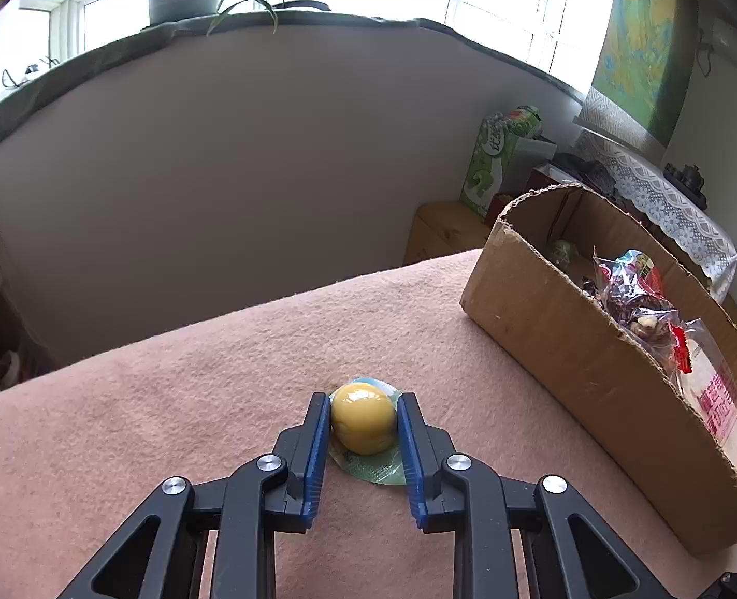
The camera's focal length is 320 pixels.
how far away is point 392,568 from the camera in this shot
=> It's roughly 8.6 cm from the lens.
What's the z-distance of point 394,107 from the camera?
=> Point 394,107 sits about 55.1 cm away.
What's the length of the vector from point 193,438 to point 394,107?
=> Estimated: 63.6 cm.
Find the distance between point 175,154 and point 392,568.
=> Straight line: 57.0 cm.
Check the photo: how much farther is point 175,154 than point 193,438?
=> Roughly 30.1 cm farther from the camera.
Find the distance between point 565,105 and the camera.
=> Roughly 72.6 cm.
the camera and point 246,315 more than 20 cm apart?
=> No
